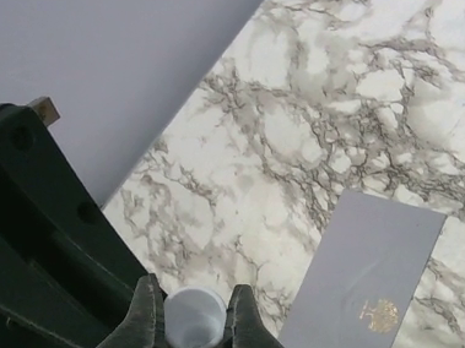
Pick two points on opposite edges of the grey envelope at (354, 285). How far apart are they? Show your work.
Real size ≈ 10.8 cm
Edge pixels: (309, 266), (406, 307)
Size in pixels = √((406 − 309)² + (307 − 266)²) = 105 px
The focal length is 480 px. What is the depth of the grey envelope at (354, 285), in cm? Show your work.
Distance from the camera = focal length × real size ÷ size in pixels = 480 × 10.8 ÷ 105 = 49.4 cm
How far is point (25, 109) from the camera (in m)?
0.157
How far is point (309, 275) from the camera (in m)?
0.507
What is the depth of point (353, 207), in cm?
50.2
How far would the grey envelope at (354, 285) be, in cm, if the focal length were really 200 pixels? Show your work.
Distance from the camera = focal length × real size ÷ size in pixels = 200 × 10.8 ÷ 105 = 20.6 cm
